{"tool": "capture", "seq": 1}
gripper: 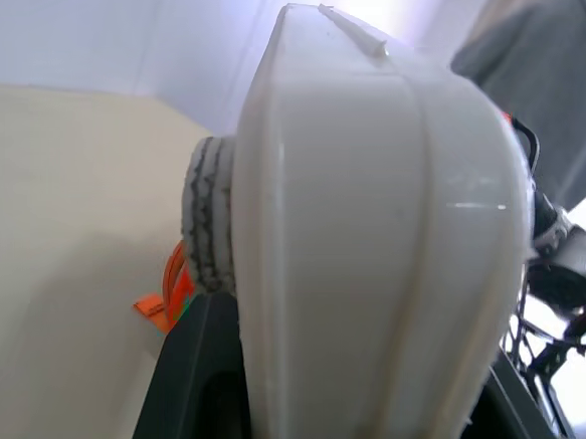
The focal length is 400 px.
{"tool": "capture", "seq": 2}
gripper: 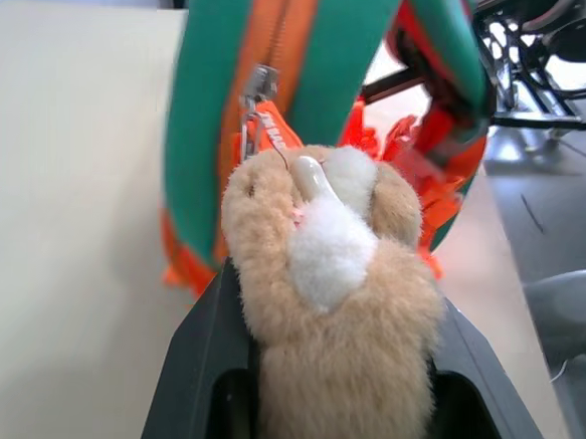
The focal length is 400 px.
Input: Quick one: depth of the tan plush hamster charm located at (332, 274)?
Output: About 6.1 cm.
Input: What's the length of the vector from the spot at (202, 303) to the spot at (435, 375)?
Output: About 3.8 cm.
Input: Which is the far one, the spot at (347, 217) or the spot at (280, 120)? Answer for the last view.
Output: The spot at (280, 120).
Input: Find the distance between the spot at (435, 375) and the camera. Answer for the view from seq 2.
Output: About 5.7 cm.
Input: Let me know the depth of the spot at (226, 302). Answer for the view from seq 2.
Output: About 6.5 cm.
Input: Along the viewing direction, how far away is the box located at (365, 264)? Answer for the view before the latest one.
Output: About 5.9 cm.
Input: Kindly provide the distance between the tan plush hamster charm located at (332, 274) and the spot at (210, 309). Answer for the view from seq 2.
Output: About 2.1 cm.
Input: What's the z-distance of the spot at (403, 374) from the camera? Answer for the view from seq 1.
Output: About 6.5 cm.
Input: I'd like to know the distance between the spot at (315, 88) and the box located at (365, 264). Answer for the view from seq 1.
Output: About 3.0 cm.
